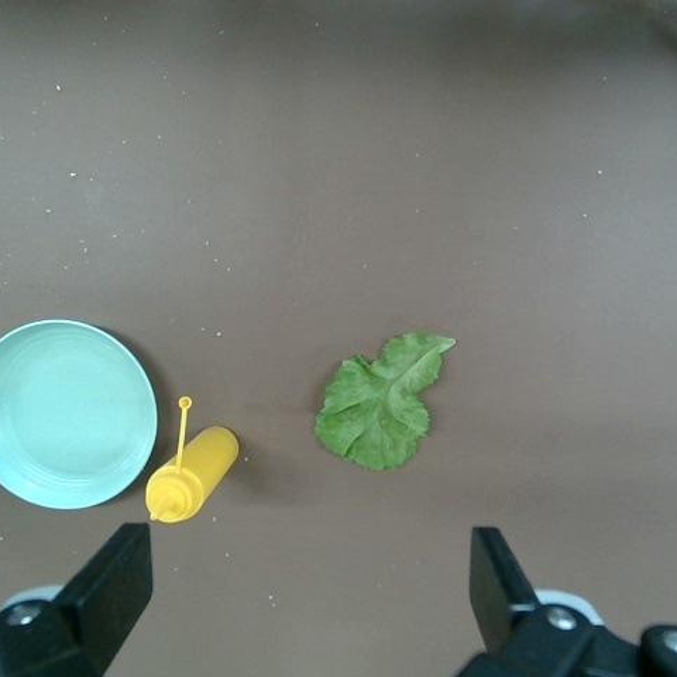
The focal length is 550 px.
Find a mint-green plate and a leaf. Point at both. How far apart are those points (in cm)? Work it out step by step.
Mint-green plate: pixel (61, 405), depth: about 57.7 cm
Leaf: pixel (371, 419), depth: about 57.3 cm
Difference across the image: about 33.0 cm
Depth difference = 57.7 - 57.3 = 0.4 cm
Total distance = sqrt(difference across the image^2 + depth difference^2) = sqrt(33.0^2 + 0.4^2) = 33.0 cm
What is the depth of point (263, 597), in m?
0.60
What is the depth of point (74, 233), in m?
0.57
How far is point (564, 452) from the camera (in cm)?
58.3
